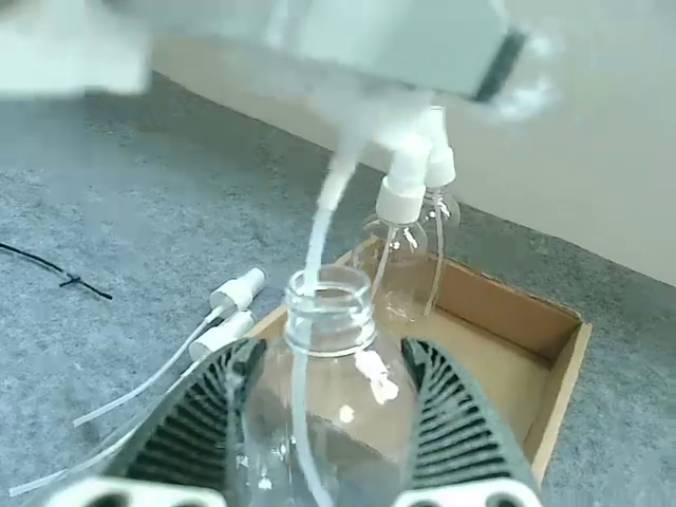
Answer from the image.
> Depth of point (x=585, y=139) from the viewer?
39.7cm
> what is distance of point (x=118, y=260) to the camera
34.2cm
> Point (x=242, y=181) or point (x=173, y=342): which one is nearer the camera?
point (x=173, y=342)
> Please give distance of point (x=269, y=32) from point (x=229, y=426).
7.7cm
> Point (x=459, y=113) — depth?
44.6cm
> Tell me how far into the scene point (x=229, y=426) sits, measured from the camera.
9.4cm
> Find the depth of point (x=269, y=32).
9.3cm
